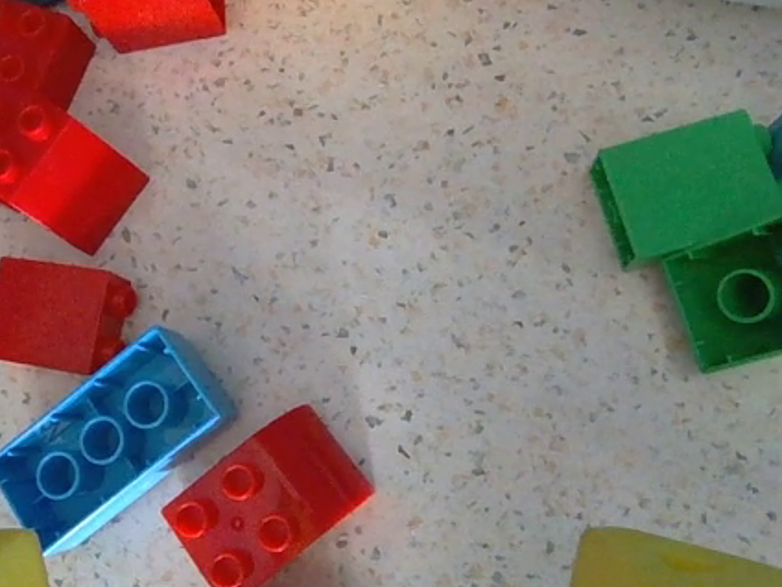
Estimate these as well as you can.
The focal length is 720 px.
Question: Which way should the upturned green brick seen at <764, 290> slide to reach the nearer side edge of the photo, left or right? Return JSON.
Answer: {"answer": "right"}

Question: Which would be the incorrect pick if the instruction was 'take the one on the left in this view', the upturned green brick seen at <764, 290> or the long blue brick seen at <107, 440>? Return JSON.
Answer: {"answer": "the upturned green brick"}

